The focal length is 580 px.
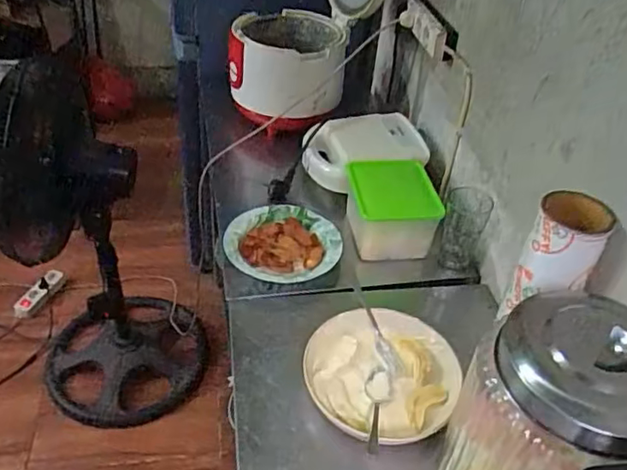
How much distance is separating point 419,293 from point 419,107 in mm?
506

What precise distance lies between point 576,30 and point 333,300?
541 millimetres

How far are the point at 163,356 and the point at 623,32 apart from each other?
1466 millimetres

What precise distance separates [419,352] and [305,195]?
0.500 m

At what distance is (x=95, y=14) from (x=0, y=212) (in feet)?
2.798

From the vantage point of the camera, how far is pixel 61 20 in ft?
7.007

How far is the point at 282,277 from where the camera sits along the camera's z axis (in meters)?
0.989

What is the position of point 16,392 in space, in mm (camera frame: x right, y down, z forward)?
(-831, 442, 1622)

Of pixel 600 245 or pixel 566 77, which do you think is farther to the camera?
pixel 566 77

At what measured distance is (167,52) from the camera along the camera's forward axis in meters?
2.586

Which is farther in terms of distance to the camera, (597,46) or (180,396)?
(180,396)

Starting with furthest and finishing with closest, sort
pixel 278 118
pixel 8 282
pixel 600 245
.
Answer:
pixel 8 282
pixel 278 118
pixel 600 245

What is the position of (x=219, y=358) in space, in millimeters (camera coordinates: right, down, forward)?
(-277, 364, 1707)

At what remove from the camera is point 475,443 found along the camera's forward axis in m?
0.654

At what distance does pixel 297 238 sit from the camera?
42.40 inches

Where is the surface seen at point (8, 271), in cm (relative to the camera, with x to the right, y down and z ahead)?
(-101.9, 12.1, 193.3)

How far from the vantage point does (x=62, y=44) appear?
2214 millimetres

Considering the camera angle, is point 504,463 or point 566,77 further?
point 566,77

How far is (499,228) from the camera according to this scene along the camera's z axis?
3.224 feet

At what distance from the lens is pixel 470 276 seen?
3.450 ft

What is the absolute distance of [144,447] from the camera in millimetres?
1563

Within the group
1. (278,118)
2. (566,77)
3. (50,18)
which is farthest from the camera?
(50,18)

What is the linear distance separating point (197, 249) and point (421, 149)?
1.046m
